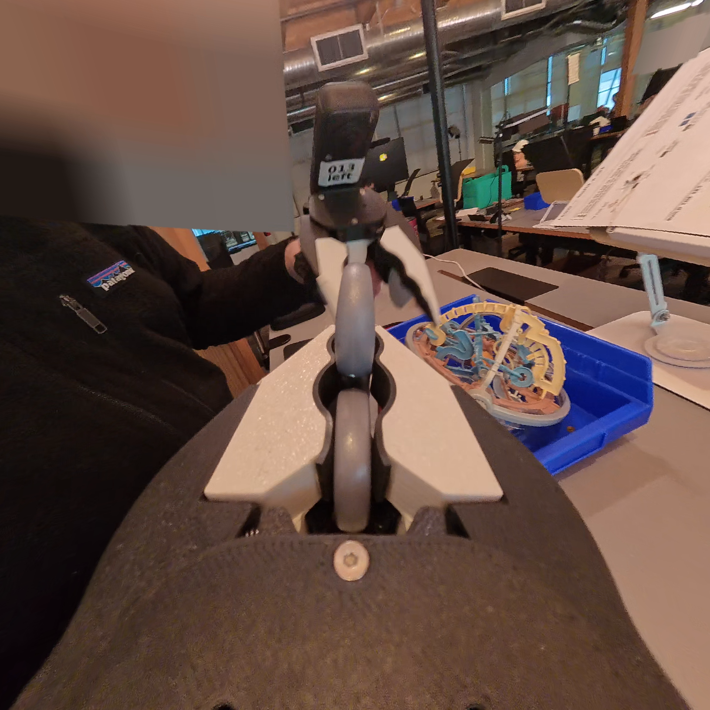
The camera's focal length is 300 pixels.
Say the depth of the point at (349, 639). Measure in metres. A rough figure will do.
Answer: About 0.04 m
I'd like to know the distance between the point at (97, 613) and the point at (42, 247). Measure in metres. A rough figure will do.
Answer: About 0.32 m
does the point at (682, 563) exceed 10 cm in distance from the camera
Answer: Yes
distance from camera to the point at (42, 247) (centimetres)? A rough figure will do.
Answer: About 24 cm
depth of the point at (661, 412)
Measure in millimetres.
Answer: About 361 mm
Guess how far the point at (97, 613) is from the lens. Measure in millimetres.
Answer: About 46 mm
